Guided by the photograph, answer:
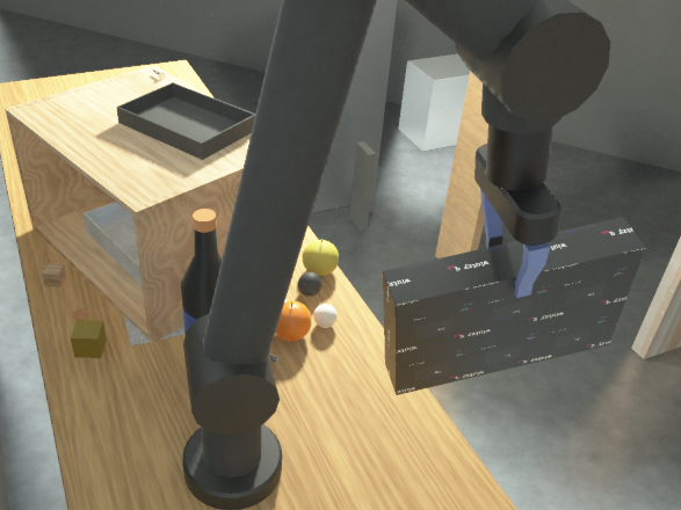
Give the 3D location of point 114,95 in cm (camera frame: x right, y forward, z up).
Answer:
(-41.2, 129.9, 29.1)

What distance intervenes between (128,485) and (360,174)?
209.8cm

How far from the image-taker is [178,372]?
3.659 ft

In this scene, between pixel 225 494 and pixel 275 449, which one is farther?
pixel 275 449

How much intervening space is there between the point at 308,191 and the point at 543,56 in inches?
9.50

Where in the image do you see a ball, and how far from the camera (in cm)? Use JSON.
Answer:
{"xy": [325, 315], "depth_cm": 119.6}

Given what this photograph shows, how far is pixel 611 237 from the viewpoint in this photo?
2.847 ft

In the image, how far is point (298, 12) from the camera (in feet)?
1.970

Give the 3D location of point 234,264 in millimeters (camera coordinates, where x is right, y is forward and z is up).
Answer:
(-109, 742, -10)

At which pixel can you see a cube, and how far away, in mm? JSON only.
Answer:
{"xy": [53, 275], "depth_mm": 1239}

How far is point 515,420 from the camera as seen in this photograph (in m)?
2.275

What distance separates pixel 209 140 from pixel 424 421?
54.1 cm

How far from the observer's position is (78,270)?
1.289 meters

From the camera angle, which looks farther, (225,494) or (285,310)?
(285,310)

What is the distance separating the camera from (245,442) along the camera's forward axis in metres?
0.896

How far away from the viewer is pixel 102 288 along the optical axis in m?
1.246

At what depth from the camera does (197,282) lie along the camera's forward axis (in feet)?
3.181

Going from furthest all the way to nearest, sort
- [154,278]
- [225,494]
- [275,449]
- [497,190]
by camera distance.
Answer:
[154,278] > [275,449] > [225,494] > [497,190]

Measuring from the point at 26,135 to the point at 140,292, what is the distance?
14.06 inches
